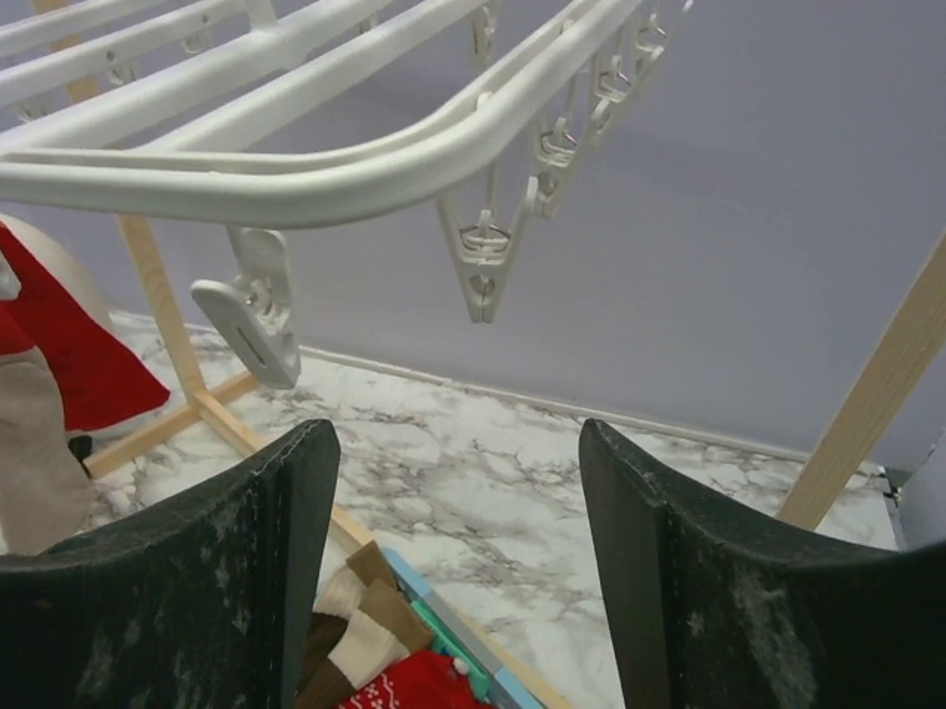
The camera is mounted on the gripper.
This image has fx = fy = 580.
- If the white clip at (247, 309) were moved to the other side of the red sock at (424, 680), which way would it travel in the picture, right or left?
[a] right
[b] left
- a
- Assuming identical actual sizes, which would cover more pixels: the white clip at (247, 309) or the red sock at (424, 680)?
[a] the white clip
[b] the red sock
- a
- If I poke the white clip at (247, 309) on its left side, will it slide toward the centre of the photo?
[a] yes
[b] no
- a
